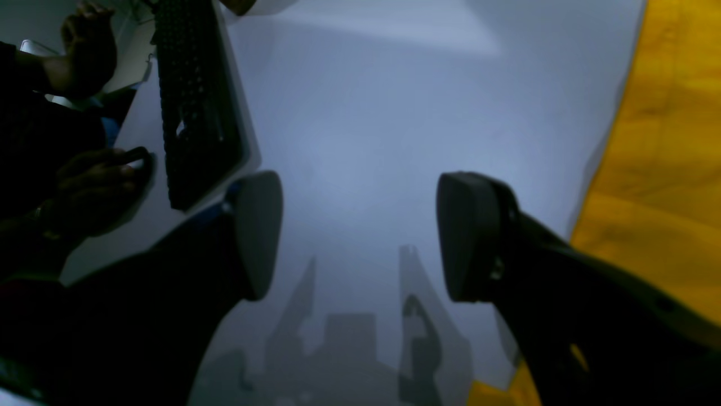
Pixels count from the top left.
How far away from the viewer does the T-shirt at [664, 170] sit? 159 mm
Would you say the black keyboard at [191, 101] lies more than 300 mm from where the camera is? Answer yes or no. yes
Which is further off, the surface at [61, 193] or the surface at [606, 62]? the surface at [61, 193]
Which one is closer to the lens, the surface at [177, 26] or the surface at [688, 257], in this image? the surface at [688, 257]
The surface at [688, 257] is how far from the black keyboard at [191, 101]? 481 mm
